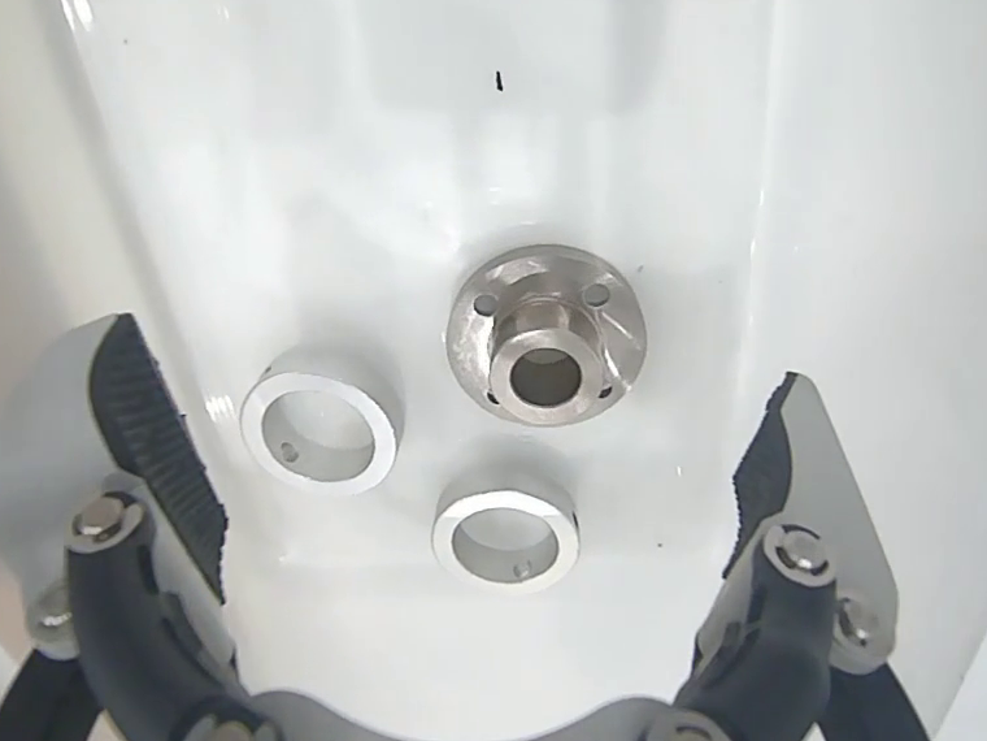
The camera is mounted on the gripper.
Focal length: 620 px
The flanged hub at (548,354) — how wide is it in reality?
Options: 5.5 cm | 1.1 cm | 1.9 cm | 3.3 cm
5.5 cm

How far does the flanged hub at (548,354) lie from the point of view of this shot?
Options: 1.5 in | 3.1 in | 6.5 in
6.5 in

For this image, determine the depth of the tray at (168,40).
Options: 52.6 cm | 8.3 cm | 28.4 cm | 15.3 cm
15.3 cm

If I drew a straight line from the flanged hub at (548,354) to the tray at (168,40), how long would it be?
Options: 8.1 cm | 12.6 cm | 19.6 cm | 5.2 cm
12.6 cm

